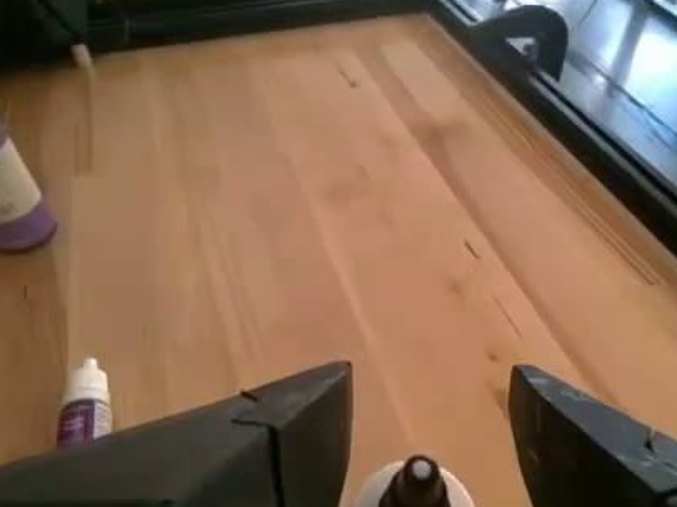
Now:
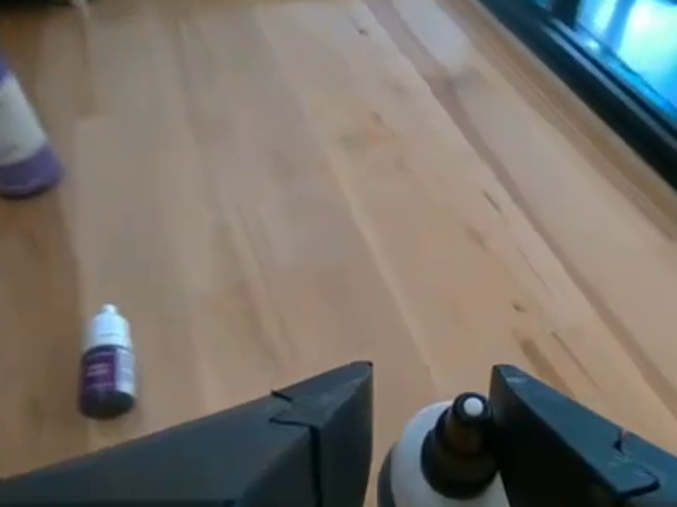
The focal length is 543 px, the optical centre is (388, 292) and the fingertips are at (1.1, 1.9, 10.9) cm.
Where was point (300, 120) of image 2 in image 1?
[287, 173]
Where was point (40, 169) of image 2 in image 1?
[35, 225]
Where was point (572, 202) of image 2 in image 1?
[551, 249]
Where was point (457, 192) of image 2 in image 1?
[438, 242]
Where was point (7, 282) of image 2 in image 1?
out of view
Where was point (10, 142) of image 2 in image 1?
[6, 202]
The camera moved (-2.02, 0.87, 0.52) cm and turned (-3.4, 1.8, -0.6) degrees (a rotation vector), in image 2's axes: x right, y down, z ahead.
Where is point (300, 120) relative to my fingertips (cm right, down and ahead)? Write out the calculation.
Same point in image 1: (287, 173)
Lens distortion: small
With the camera's turn undone = (287, 173) rotated by (3.4, -1.8, 0.6) degrees = (269, 137)
Parallax in x = 269 − 300 = -31 px
Pixels from centre = 269 − 388 = -119 px
Depth = (focal length × move right − pixels from centre × move ahead) / parallax = (543 × (-2.02) − (-119) × 0.52) / (-31) = (-1096.86 − (-61.88)) / (-31) = -1034.98 / (-31) = 33.4 cm
Right of the camera = (x − centre x) × depth / focal length = (300 − 388) × 33.4 / 543 = -5.4 cm
Down from the camera = (y − centre y) × depth / focal length = (120 − 292) × 33.4 / 543 = -10.6 cm
Offset = (right, down, depth) − fingertips = (-5.4, -10.6, 33.4) − (1.1, 1.9, 10.9) = (-6.5, -12.5, 22.5) cm
Would closing now pinch that exact spot? no
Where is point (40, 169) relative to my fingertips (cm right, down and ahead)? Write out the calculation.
Same point in image 1: (35, 225)
Lens distortion: small
With the camera's turn undone = (35, 225) rotated by (3.4, -1.8, 0.6) degrees = (8, 186)
Parallax in x = 8 − 40 = -32 px
Pixels from centre = 8 − 388 = -380 px
Depth = (focal length × move right − pixels from centre × move ahead) / parallax = (543 × (-2.02) − (-380) × 0.52) / (-32) = (-1096.86 − (-197.6)) / (-32) = -899.26 / (-32) = 28.1 cm
Right of the camera ≈ -18.2 cm
Down from the camera ≈ -6.5 cm
Offset = (right, down, depth) − fingertips = (-18.2, -6.5, 28.1) − (1.1, 1.9, 10.9) = (-19.3, -8.4, 17.2) cm
Would closing now pinch that exact spot? no
